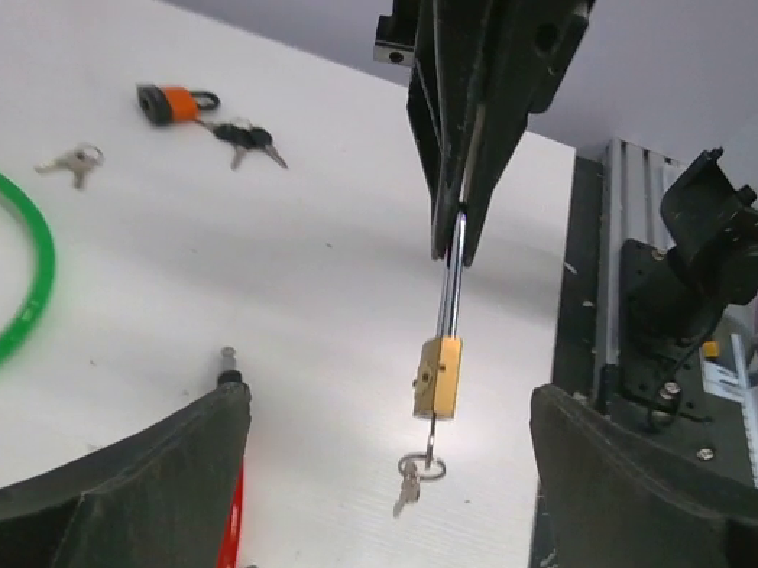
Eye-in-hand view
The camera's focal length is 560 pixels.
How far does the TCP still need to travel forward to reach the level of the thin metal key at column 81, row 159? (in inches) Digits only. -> 12.9
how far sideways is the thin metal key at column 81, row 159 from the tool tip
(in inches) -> left by 10.4
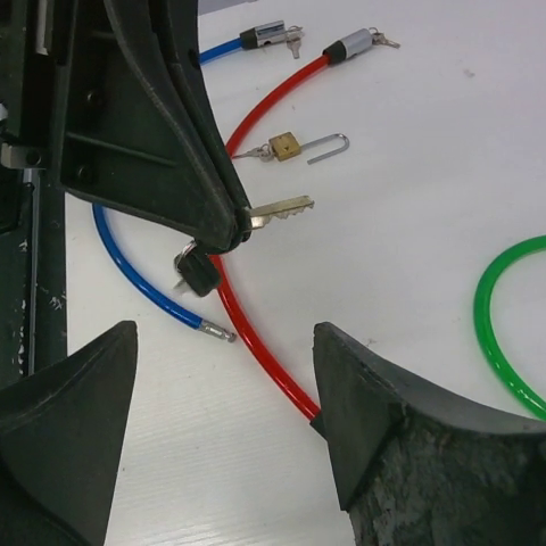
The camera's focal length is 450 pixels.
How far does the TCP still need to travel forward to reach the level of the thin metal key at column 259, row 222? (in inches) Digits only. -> 1.4
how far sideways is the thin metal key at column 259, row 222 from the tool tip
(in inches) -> right by 0.5
